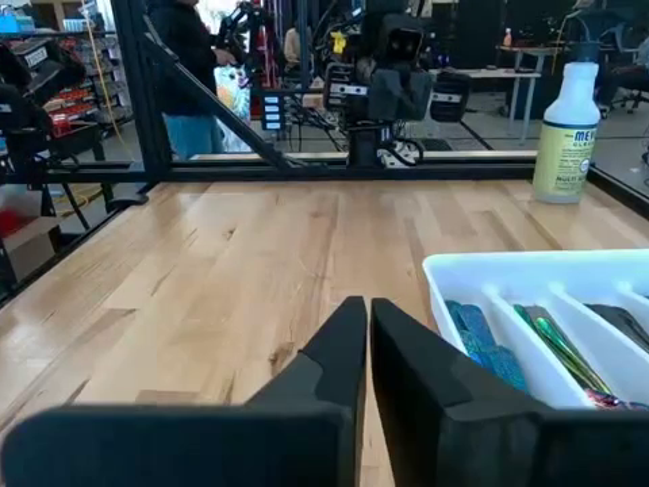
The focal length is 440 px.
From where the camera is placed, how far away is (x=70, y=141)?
2008mm

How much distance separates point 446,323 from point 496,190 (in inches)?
17.09

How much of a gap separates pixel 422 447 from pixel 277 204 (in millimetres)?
599

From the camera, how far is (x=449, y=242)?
527 mm

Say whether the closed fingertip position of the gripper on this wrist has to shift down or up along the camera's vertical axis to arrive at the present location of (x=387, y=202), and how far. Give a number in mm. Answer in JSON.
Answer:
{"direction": "up", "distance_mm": 80}

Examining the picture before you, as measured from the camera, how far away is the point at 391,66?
0.54m

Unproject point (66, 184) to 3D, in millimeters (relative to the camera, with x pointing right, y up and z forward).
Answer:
(-490, 112, 835)

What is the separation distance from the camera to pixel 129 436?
35 millimetres

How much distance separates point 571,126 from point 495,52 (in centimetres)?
538.2

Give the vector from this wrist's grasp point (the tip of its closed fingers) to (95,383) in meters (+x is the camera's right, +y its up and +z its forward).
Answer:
(-0.182, -0.086, 0.218)

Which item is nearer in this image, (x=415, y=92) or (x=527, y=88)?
(x=415, y=92)

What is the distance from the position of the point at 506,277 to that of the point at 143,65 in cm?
62.9

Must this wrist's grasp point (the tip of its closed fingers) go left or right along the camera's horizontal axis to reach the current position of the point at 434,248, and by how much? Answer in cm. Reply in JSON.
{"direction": "right", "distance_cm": 11.9}

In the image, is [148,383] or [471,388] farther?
[148,383]

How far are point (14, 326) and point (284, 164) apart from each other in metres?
0.47

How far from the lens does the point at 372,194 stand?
2.247 feet

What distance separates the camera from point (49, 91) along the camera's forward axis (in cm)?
74.5

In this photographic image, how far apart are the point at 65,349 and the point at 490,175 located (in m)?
0.66

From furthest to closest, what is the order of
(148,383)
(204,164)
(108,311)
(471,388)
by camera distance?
1. (204,164)
2. (108,311)
3. (148,383)
4. (471,388)

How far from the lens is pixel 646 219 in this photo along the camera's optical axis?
22.49 inches

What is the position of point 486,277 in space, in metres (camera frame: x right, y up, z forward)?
(0.145, -0.031, 0.391)

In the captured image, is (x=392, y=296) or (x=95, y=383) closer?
(x=95, y=383)

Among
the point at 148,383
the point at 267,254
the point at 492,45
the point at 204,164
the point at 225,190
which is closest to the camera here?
the point at 148,383

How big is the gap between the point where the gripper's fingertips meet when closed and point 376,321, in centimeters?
1.7

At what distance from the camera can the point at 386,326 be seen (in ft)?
0.29

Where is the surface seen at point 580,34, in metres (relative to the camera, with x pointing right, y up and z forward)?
(0.331, 0.269, 0.556)

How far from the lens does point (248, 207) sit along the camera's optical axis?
651 millimetres
